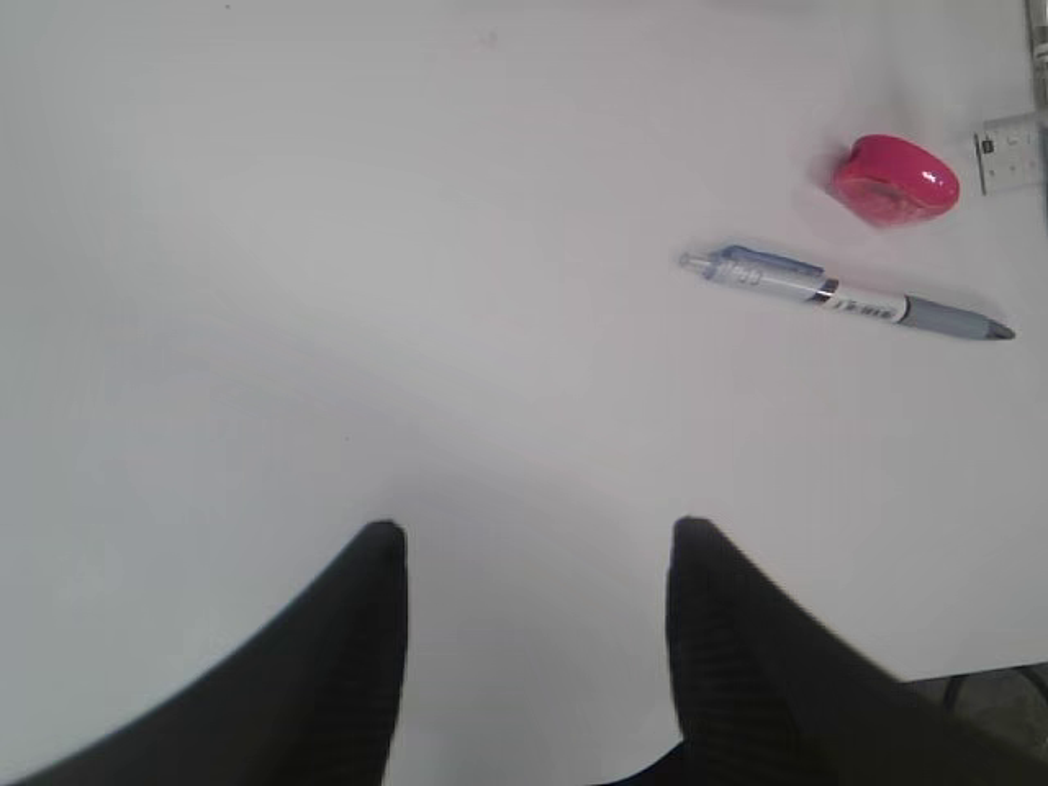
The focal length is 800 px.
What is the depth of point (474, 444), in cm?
30.1
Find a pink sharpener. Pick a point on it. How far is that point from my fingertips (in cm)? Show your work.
Where the fingertips would meet: pixel (539, 578), depth ≈ 12.0 cm
Pink sharpener: pixel (894, 177), depth ≈ 29.6 cm
Ahead = object depth - fingertip depth = 29.6 - 12.0 = 17.6 cm
Right of the fingertips ≈ 13.3 cm
Down from the fingertips ≈ -10.1 cm
Distance = √(ahead² + right² + down²) = √(17.6² + 13.3² + (-10.1)²) = 24.3 cm
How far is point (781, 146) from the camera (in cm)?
31.8
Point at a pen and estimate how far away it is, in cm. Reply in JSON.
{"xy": [842, 295], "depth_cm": 31.8}
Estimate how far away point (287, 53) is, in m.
0.279
